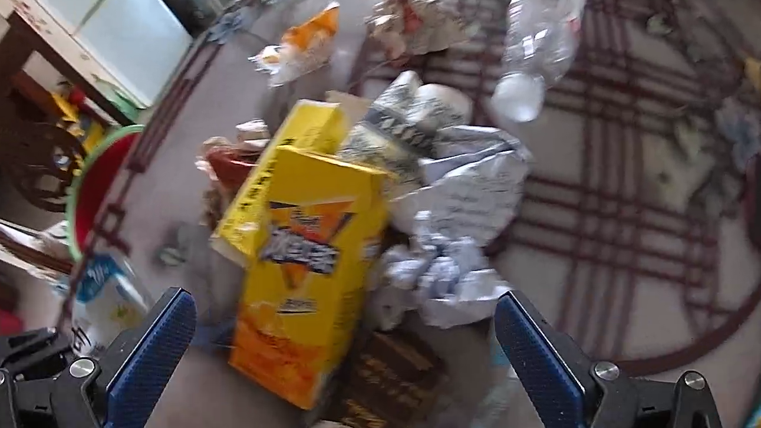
1. Where would you grab the plastic bottle at column 544, row 10, its left or right side, to pull it in toward the middle of the image?
left
2. If you ran np.flipud on the photo, which side would the plastic bottle at column 544, row 10 appear on, right or left?
right
